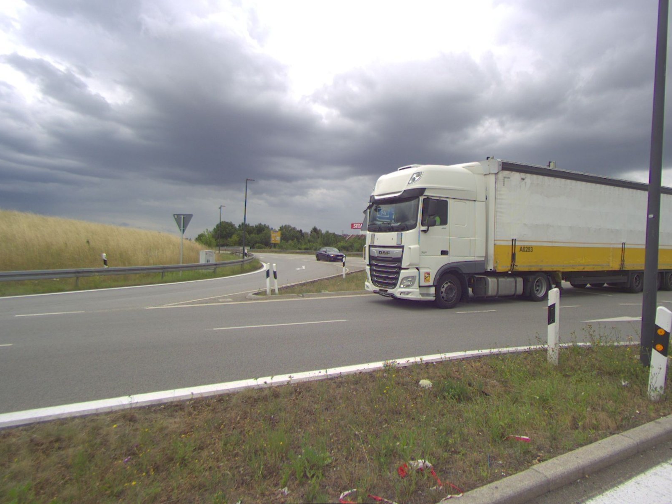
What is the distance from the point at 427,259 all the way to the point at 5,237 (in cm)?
2280

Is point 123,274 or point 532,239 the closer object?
point 532,239

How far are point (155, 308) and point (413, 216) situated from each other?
8.09m

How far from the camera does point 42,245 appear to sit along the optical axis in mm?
21783

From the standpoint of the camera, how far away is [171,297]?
40.5ft

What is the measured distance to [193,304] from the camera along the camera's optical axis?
10.9 m

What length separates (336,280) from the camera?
18.5 meters

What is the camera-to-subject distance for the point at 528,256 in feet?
41.8

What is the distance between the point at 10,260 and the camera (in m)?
18.4

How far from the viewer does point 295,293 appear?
44.7ft

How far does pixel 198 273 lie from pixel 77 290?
6.95 metres

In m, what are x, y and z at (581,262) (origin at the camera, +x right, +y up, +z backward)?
(8.36, -0.34, -14.08)

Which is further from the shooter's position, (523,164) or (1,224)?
(1,224)

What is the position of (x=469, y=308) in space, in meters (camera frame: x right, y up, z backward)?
(3.46, -1.40, -10.66)

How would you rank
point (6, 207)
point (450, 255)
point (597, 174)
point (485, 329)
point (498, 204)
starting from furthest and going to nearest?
point (6, 207)
point (597, 174)
point (498, 204)
point (450, 255)
point (485, 329)

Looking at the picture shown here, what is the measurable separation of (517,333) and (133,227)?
36.1m

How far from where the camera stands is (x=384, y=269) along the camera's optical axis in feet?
40.9

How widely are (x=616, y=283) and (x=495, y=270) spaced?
8.90 m

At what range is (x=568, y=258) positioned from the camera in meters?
13.7

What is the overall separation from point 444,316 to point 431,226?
8.78 feet

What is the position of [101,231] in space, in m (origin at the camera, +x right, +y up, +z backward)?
(-15.90, 1.35, -28.15)

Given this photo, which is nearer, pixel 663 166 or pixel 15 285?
pixel 663 166

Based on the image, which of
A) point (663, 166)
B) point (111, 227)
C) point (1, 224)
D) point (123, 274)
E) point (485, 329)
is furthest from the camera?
point (111, 227)
